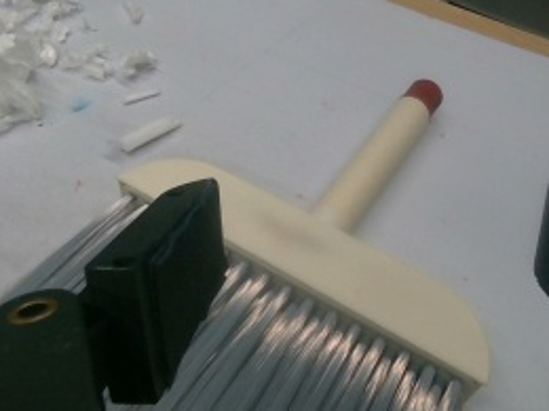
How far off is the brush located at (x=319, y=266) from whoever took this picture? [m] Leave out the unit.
0.171
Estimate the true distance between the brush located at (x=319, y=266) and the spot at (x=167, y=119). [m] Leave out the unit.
0.132
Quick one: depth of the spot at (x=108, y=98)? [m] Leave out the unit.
0.268
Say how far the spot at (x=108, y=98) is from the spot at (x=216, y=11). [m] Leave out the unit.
0.129
